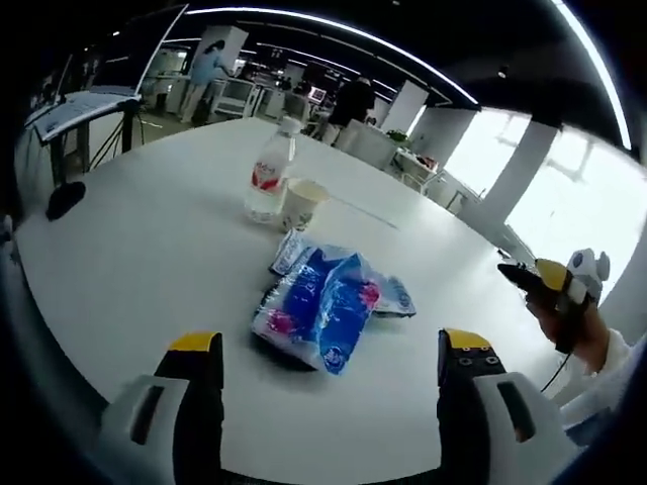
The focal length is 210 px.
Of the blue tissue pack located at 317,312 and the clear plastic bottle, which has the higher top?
The clear plastic bottle
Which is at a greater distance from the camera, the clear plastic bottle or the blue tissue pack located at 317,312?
The clear plastic bottle
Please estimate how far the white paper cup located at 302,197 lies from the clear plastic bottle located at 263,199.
~0.065 m
